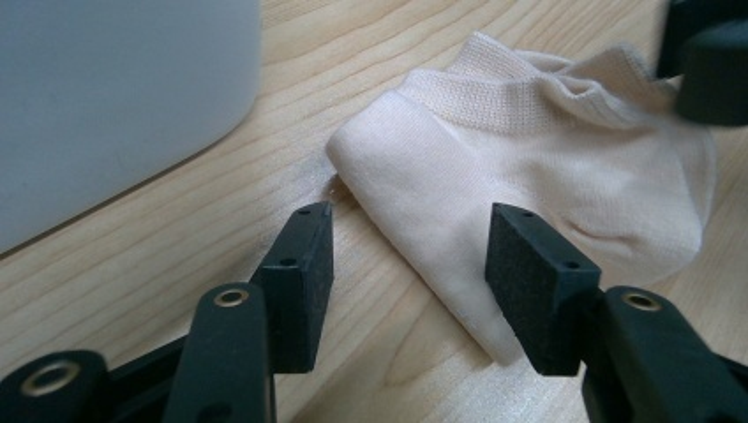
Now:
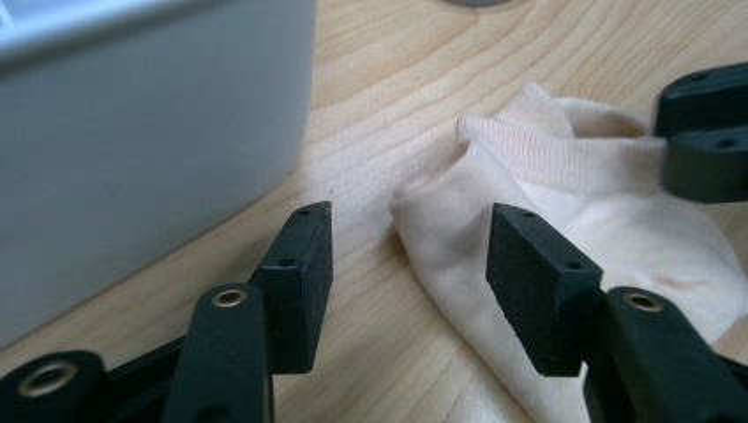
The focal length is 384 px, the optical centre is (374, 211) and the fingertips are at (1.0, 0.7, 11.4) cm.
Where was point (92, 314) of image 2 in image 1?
[43, 252]
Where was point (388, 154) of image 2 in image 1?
[343, 104]
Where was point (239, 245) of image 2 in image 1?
[196, 187]
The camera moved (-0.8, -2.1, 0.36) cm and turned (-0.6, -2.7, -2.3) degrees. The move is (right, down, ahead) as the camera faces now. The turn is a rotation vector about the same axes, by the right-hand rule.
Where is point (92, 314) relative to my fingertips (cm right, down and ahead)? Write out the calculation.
Match in image 1: (43, 252)
Lens distortion: small
Without the rotation = (43, 252) rotated by (0.6, 2.7, 2.3) degrees = (72, 234)
Parallax in y = 234 - 314 = -80 px
Pixels from centre = 234 - 211 = 23 px
Depth = (focal length * move down - pixels from centre * move ahead) / parallax = (384 * (-2.1) - 23 * 0.36) / (-80) = (-806.4 - 8.28) / (-80) = -814.68 / (-80) = 10.2 cm
Right of the camera = (x - centre x) * depth / focal length = (92 - 374) * 10.2 / 384 = -7.5 cm
Down from the camera = (y - centre y) * depth / focal length = (314 - 211) * 10.2 / 384 = 2.7 cm
From the fingertips = (right, down, depth) - fingertips = (-7.5, 2.7, 10.2) - (1.0, 0.7, 11.4) = (-8.5, 2.0, -1.2) cm
Between the fingers? no
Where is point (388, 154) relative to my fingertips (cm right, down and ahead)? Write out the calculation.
Match in image 1: (343, 104)
Lens distortion: small
Without the rotation = (343, 104) rotated by (0.6, 2.7, 2.3) degrees = (365, 99)
Parallax in y = 99 - 154 = -55 px
Pixels from centre = 99 - 211 = -112 px
Depth = (focal length * move down - pixels from centre * move ahead) / parallax = (384 * (-2.1) - (-112) * 0.36) / (-55) = (-806.4 - (-40.32)) / (-55) = -766.08 / (-55) = 13.9 cm
Right of the camera = (x - centre x) * depth / focal length = (388 - 374) * 13.9 / 384 = 0.5 cm
Down from the camera = (y - centre y) * depth / focal length = (154 - 211) * 13.9 / 384 = -2.1 cm
From the fingertips = (right, down, depth) - fingertips = (0.5, -2.1, 13.9) - (1.0, 0.7, 11.4) = (-0.5, -2.8, 2.5) cm
Between the fingers? no
